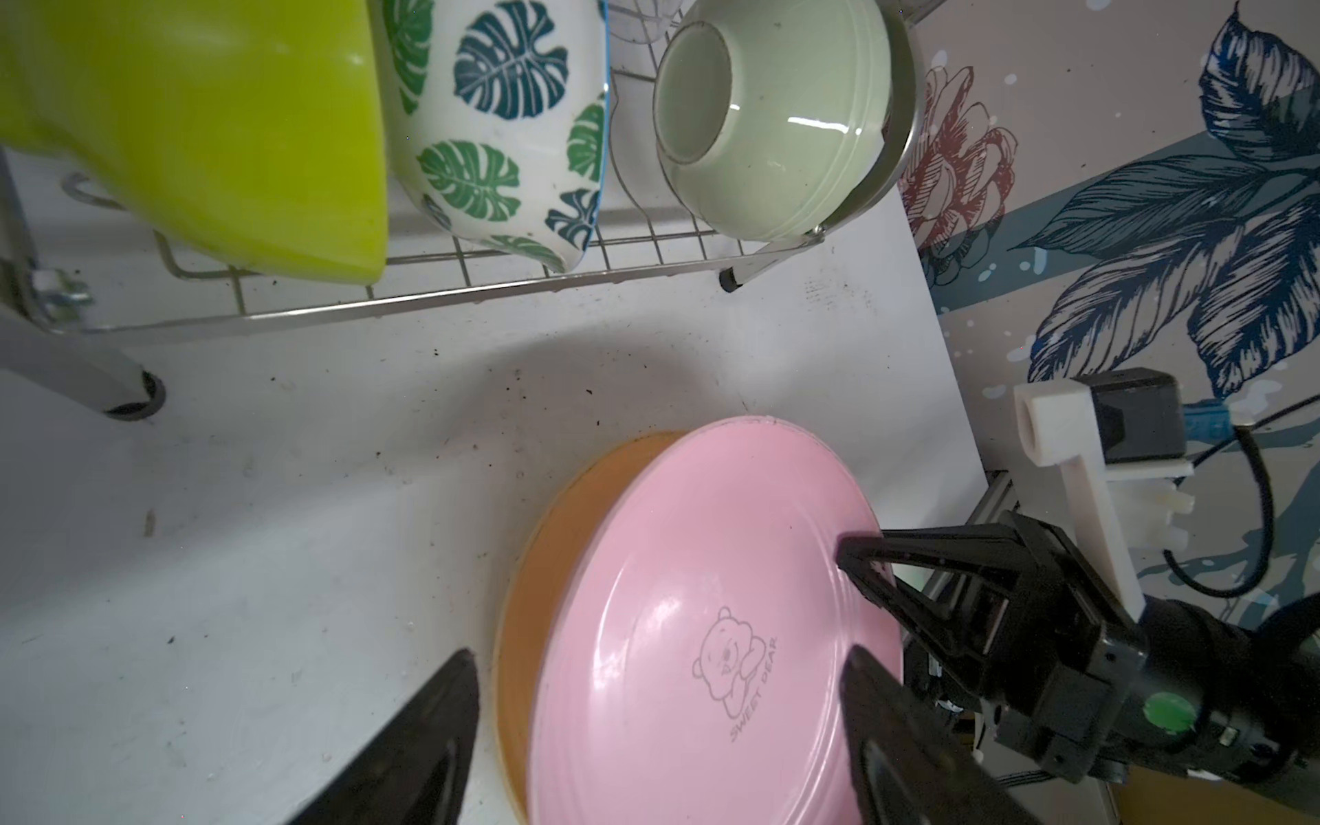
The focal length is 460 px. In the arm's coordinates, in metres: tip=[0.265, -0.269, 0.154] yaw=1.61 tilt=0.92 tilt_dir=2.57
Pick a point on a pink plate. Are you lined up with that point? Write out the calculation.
Pink plate: at (712, 617)
Going straight down, the gripper lands at: (457, 595)
Error right in the image ≈ 0.093 m
Error up in the image ≈ -0.010 m
Image right, in the arm's axes = (cos(yaw), sin(yaw)) = (cos(1.61), sin(1.61)) = (-0.039, 0.999)
Image up, in the arm's axes = (-sin(yaw), cos(yaw)) = (-0.999, -0.039)
Move = error right × image right + error up × image up = 0.093 × (-0.039, 0.999) + (-0.010) × (-0.999, -0.039) = (0.006, 0.093) m
New position = tip + move = (0.265, -0.269) + (0.006, 0.093) = (0.271, -0.176) m
Length of the move = √(0.006² + 0.093²) = 0.093 m
Lined up (within 0.02 m)? 0.093 ≥ 0.02, so no
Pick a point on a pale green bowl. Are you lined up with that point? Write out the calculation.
Pale green bowl: at (772, 81)
Going straight down, the gripper lands at: (457, 595)
Error right in the image ≈ 0.066 m
Error up in the image ≈ 0.189 m
Image right, in the arm's axes = (cos(yaw), sin(yaw)) = (cos(1.61), sin(1.61)) = (-0.039, 0.999)
Image up, in the arm's axes = (-sin(yaw), cos(yaw)) = (-0.999, -0.039)
Move = error right × image right + error up × image up = 0.066 × (-0.039, 0.999) + 0.189 × (-0.999, -0.039) = (-0.191, 0.059) m
New position = tip + move = (0.265, -0.269) + (-0.191, 0.059) = (0.074, -0.210) m
Length of the move = √((-0.191)² + 0.059²) = 0.200 m
Lined up (within 0.02 m)? 0.200 ≥ 0.02, so no
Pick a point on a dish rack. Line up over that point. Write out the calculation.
Dish rack: at (107, 284)
Going straight down, the gripper lands at: (457, 595)
Error right in the image ≈ -0.123 m
Error up in the image ≈ 0.102 m
Image right, in the arm's axes = (cos(yaw), sin(yaw)) = (cos(1.61), sin(1.61)) = (-0.039, 0.999)
Image up, in the arm's axes = (-sin(yaw), cos(yaw)) = (-0.999, -0.039)
Move = error right × image right + error up × image up = -0.123 × (-0.039, 0.999) + 0.102 × (-0.999, -0.039) = (-0.097, -0.127) m
New position = tip + move = (0.265, -0.269) + (-0.097, -0.127) = (0.168, -0.396) m
Length of the move = √((-0.097)² + (-0.127)²) = 0.160 m
Lined up before moving (within 0.02 m)? 0.160 ≥ 0.02, so no
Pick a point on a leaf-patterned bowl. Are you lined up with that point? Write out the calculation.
Leaf-patterned bowl: at (492, 70)
Going straight down, the gripper lands at: (457, 595)
Error right in the image ≈ -0.040 m, after correcting for the viewing angle (in raw pixels, the point is right of the landing spot)
Error up in the image ≈ 0.123 m
Image right, in the arm's axes = (cos(yaw), sin(yaw)) = (cos(1.61), sin(1.61)) = (-0.039, 0.999)
Image up, in the arm's axes = (-sin(yaw), cos(yaw)) = (-0.999, -0.039)
Move = error right × image right + error up × image up = -0.040 × (-0.039, 0.999) + 0.123 × (-0.999, -0.039) = (-0.121, -0.045) m
New position = tip + move = (0.265, -0.269) + (-0.121, -0.045) = (0.144, -0.314) m
Length of the move = √((-0.121)² + (-0.045)²) = 0.129 m
Lined up (within 0.02 m)? 0.129 ≥ 0.02, so no
